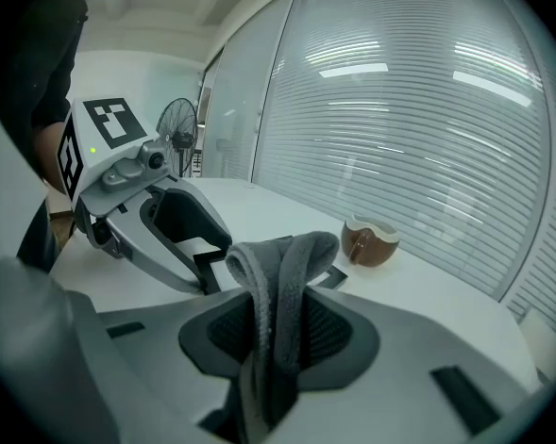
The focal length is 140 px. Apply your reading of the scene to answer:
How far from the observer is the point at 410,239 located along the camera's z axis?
298 mm

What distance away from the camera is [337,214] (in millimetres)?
451

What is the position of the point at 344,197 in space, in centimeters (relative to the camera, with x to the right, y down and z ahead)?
(21.0, -7.7, 42.4)

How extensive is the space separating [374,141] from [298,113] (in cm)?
31.9

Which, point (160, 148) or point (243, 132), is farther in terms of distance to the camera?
point (243, 132)

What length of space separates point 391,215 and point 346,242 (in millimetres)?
225

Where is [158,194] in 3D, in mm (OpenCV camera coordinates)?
(-125, -28, 122)

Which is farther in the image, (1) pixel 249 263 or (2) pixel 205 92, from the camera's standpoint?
(2) pixel 205 92

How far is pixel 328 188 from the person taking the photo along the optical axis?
46.0 cm

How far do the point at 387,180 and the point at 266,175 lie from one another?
0.51 meters

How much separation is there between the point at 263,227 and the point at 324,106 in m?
0.47

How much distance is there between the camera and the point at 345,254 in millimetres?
240

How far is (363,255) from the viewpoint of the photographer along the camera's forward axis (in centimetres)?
19.0

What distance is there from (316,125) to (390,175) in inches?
11.94

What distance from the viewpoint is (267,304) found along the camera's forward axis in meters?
0.07

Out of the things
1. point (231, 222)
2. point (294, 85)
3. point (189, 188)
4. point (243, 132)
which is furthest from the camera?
point (243, 132)

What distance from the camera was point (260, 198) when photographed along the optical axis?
47.8 cm

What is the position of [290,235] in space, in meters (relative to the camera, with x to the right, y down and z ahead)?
(0.024, 0.026, 0.278)

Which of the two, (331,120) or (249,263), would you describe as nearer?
(249,263)

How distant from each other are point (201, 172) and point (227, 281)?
1.65 meters

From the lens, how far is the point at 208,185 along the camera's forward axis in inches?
20.68

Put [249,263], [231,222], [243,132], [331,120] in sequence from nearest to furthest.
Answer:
[249,263] < [231,222] < [331,120] < [243,132]

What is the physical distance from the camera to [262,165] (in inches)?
26.51
